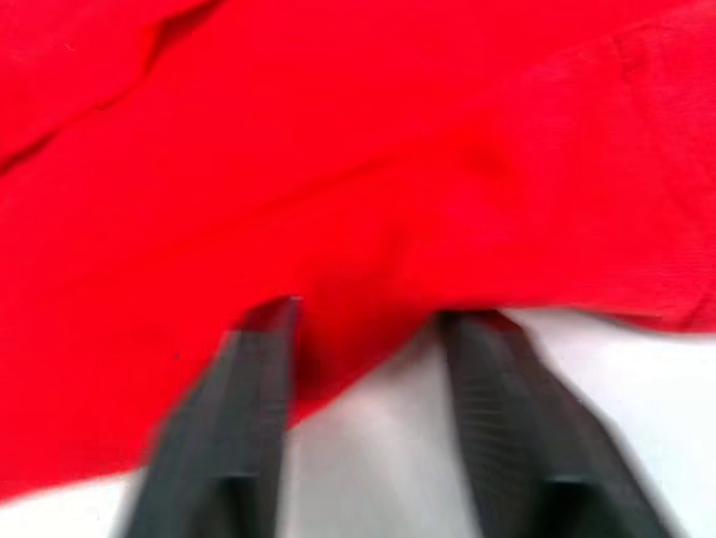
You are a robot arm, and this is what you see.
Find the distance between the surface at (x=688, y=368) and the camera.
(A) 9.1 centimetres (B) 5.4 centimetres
A
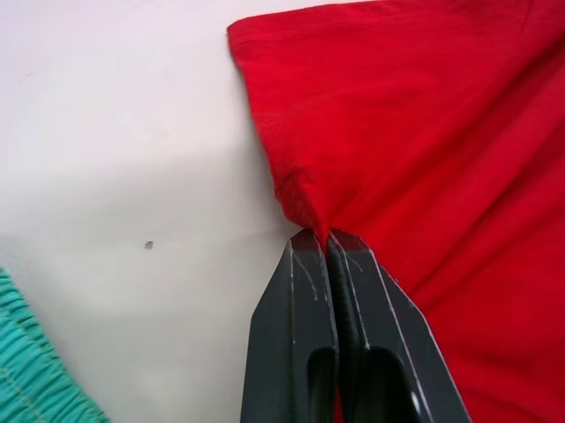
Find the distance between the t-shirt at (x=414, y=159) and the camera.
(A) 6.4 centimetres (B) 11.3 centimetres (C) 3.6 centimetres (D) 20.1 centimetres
B
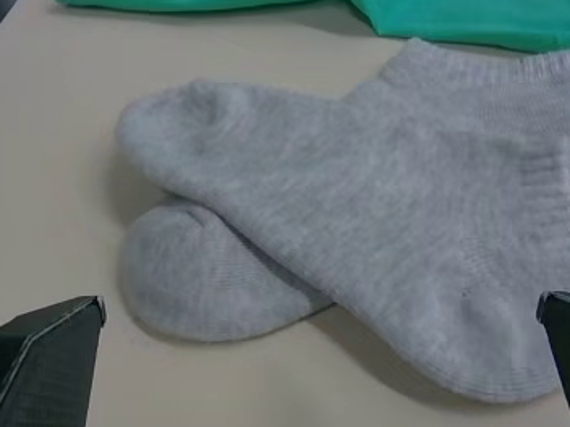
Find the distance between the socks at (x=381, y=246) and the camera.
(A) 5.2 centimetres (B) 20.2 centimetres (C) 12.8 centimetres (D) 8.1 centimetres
B
